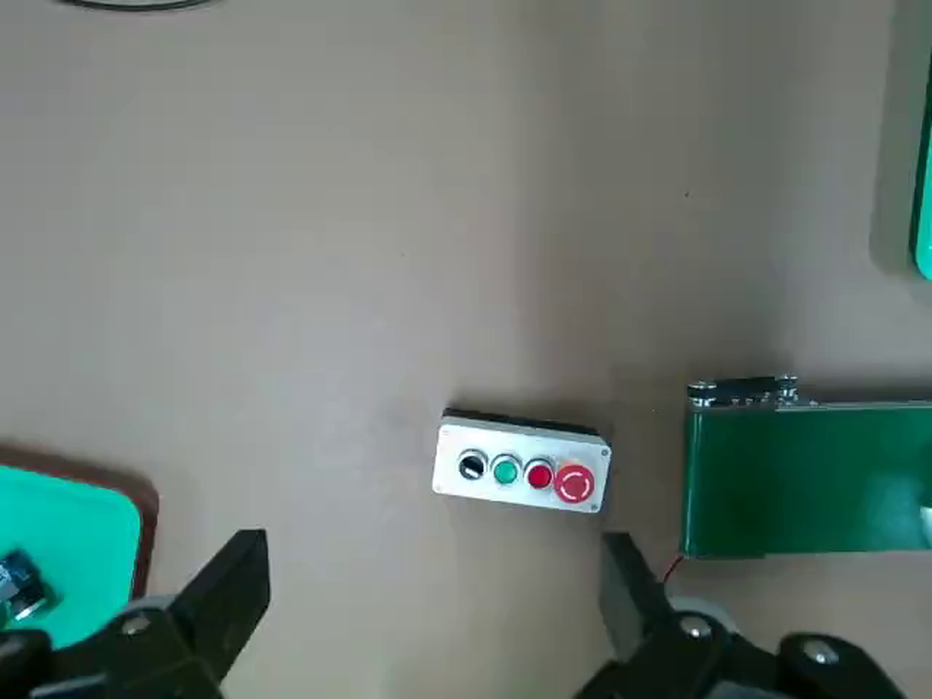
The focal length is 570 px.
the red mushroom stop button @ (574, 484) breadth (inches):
1.5
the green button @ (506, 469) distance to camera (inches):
21.6
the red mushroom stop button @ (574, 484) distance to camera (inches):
21.2
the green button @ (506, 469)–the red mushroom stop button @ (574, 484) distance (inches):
2.6
